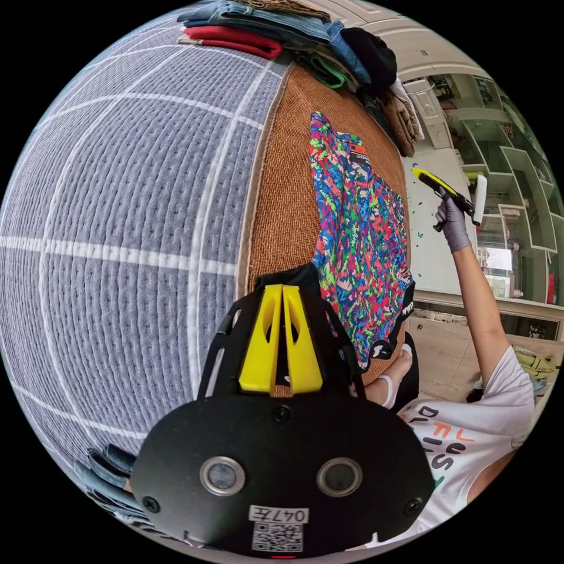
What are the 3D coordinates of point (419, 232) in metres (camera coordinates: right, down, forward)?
(1.879, -0.743, 1.746)

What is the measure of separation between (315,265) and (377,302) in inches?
14.28

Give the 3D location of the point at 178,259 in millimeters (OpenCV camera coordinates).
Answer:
(-149, -39, 204)

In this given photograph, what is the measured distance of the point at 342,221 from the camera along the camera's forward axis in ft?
1.302

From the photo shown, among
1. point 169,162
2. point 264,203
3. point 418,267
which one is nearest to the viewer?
point 169,162

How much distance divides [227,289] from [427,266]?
8.213ft

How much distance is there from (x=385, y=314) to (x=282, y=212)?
55.5cm

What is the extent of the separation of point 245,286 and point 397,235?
72.7cm

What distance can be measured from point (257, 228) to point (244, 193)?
6.6cm

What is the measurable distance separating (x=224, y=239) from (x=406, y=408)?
1.148 meters

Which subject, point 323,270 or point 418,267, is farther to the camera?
point 418,267

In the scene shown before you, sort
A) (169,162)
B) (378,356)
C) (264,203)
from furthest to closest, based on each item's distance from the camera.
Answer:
(378,356) → (264,203) → (169,162)

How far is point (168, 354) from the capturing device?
201 mm

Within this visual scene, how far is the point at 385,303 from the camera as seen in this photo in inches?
22.86

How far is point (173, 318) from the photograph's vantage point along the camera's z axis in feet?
0.673

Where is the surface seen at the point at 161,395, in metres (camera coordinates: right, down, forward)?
(-0.200, 0.177, 0.189)

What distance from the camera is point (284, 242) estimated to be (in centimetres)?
31.0

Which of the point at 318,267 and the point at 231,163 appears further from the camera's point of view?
the point at 318,267

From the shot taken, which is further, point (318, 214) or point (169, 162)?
point (318, 214)

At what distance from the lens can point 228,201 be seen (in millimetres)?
238

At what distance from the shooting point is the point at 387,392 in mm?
642

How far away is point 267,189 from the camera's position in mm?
274

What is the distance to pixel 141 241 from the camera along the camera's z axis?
0.560 feet
